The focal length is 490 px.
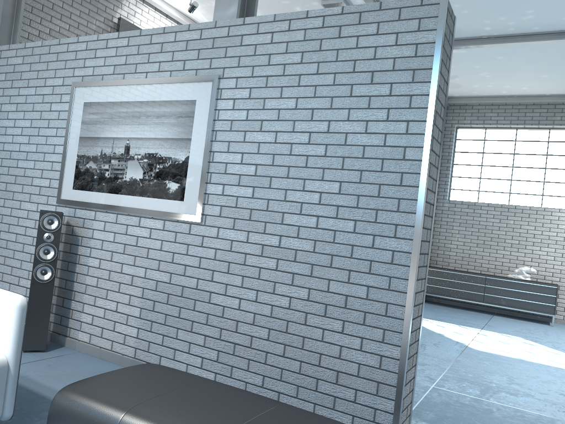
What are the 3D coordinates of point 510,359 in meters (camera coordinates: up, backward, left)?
(-1.59, -5.27, -2.45)

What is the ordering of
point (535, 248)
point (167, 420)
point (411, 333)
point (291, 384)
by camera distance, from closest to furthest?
1. point (167, 420)
2. point (411, 333)
3. point (291, 384)
4. point (535, 248)

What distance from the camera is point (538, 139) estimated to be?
9.11 m

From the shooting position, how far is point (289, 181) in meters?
3.02

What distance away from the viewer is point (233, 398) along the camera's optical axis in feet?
7.24

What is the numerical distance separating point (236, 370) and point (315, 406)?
57cm

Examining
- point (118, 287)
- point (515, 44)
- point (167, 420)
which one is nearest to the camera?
point (167, 420)

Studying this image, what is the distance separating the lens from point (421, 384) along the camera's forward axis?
3972 mm

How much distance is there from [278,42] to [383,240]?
144cm

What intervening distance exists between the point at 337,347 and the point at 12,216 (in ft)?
10.4

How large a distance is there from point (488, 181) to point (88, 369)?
8.27 meters

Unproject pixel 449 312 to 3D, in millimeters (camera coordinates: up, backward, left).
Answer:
(-1715, -8381, -2868)

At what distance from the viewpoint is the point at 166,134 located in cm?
351

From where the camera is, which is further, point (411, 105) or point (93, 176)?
point (93, 176)

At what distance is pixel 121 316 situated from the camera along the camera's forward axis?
11.8ft

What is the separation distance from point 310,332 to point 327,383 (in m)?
0.30

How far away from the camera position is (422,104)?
2667 mm

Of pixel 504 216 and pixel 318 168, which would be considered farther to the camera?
pixel 504 216

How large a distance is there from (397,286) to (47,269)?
2552 millimetres

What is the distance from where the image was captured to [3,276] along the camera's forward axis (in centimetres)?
429

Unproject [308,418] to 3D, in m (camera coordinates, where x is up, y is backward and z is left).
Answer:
(-0.89, -2.10, -0.11)

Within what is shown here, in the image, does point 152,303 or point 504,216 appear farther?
point 504,216

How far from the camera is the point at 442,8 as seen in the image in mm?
2652
